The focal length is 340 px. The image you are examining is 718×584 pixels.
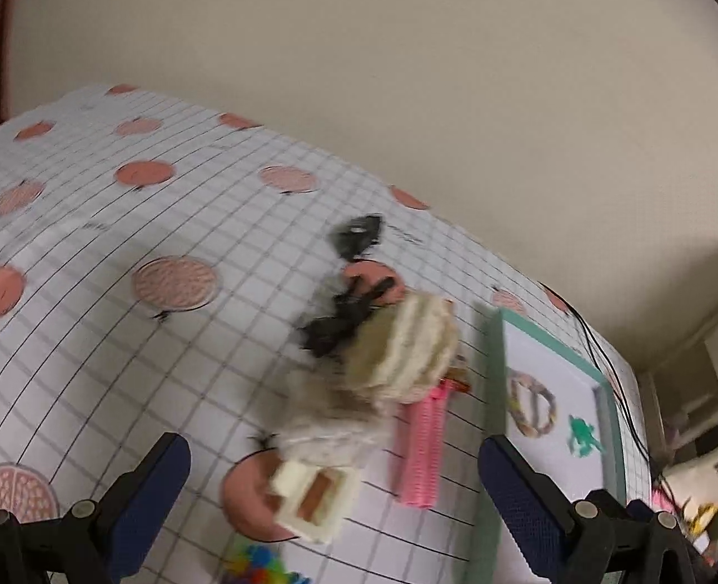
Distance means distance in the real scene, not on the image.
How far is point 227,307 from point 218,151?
0.26 m

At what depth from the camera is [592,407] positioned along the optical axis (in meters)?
0.36

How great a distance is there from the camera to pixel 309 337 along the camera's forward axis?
238mm

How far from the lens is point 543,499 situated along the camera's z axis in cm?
6.6

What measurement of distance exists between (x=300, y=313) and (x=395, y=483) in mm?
152

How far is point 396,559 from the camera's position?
17.2 cm

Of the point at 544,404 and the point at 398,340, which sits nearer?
the point at 398,340

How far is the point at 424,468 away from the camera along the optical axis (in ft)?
0.67

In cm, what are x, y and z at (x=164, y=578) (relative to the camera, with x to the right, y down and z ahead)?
(-10.4, 15.2, 11.2)

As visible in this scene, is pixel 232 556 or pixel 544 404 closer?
pixel 232 556

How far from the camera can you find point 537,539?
61 mm

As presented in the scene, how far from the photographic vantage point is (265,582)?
0.11m

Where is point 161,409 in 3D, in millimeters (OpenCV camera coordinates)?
(-124, 71, 180)

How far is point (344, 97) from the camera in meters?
0.47

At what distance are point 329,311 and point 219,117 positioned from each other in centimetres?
40.5

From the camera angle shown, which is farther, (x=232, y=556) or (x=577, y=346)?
(x=577, y=346)

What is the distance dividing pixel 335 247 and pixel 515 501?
0.30 metres

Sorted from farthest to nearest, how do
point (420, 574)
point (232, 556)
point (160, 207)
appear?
1. point (160, 207)
2. point (420, 574)
3. point (232, 556)

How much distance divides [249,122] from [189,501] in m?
0.53

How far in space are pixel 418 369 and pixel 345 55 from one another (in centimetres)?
47.0

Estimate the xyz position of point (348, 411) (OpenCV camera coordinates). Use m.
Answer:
(-0.006, 0.072, 0.199)

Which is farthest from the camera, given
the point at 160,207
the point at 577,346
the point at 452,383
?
the point at 577,346

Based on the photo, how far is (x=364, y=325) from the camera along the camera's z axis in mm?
242
